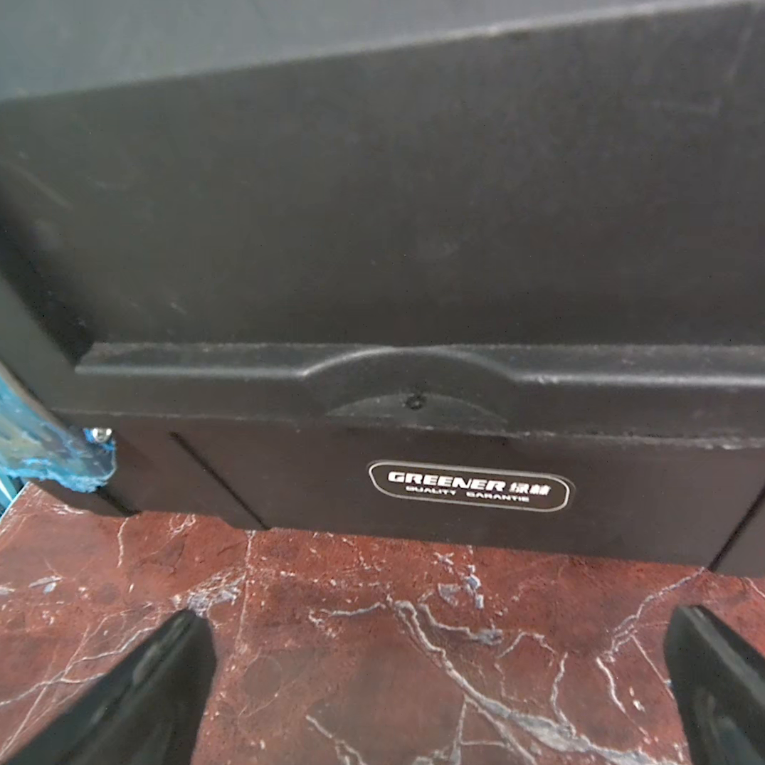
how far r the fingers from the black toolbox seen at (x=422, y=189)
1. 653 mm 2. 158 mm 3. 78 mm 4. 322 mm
3
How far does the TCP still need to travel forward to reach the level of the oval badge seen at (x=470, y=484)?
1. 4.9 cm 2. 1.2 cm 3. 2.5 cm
1
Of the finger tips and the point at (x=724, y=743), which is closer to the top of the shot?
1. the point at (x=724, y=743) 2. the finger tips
2
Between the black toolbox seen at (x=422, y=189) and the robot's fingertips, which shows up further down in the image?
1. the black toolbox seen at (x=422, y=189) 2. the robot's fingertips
2
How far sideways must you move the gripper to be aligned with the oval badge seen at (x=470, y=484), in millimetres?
right: 10 mm
